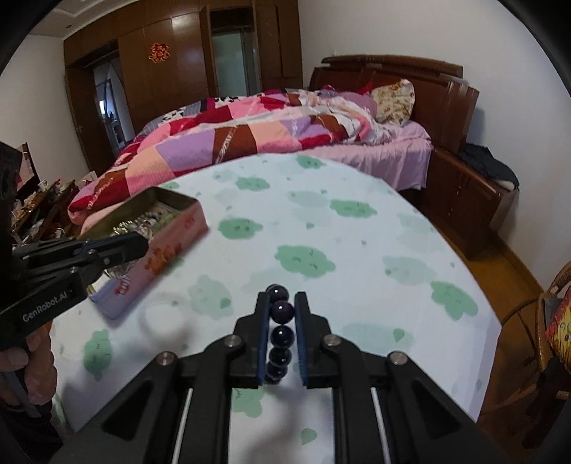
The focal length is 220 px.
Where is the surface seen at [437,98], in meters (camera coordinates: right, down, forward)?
(0.999, -0.916, 0.865)

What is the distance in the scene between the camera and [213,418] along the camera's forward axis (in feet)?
0.139

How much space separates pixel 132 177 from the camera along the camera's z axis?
27.94 inches

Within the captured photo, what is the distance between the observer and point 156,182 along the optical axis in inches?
29.13

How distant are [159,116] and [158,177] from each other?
2.580 meters

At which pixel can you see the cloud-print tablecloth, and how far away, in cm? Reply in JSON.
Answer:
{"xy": [357, 250], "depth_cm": 25.0}

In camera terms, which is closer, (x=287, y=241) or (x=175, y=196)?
(x=287, y=241)

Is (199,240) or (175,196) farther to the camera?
(175,196)

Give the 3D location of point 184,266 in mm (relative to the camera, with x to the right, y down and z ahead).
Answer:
(-120, 29, 259)

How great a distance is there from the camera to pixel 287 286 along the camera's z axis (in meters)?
0.225

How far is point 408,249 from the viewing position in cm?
23.8

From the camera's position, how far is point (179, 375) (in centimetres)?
6.3

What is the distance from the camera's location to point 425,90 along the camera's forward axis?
921 millimetres

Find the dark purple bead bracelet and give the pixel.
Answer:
(282, 336)

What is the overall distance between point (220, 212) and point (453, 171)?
4.135 feet

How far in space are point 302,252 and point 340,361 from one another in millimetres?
195

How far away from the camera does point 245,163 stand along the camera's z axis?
1.473 feet

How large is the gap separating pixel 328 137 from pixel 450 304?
3.122 ft
